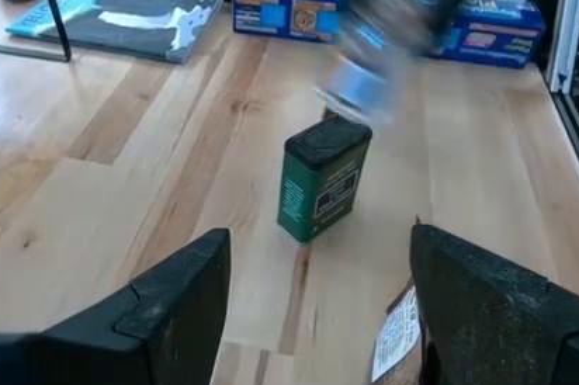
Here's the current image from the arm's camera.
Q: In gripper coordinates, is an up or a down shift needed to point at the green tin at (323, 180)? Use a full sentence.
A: For pointing at the green tin at (323, 180), the required vertical shift in the end effector's frame is down.
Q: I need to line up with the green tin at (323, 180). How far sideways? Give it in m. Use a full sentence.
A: Taken left-right from the claw, the green tin at (323, 180) is located 0.021m to the right.
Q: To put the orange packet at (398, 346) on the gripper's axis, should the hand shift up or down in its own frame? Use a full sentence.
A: In the gripper's frame, the vertical direction toward the orange packet at (398, 346) is down.
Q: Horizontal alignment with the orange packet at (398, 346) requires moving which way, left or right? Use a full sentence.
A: Relative to my fingers, the orange packet at (398, 346) is on my right.
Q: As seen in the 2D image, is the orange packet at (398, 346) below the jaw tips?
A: Yes.
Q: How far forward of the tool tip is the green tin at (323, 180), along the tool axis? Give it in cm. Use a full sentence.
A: Projected onto the approach axis, the distance from the fingertips to the green tin at (323, 180) comes to 17.8cm.
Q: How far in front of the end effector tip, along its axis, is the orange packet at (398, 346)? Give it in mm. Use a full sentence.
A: The forward offset of the orange packet at (398, 346) from the gripper's fingertips along the gripper's axis is 67mm.
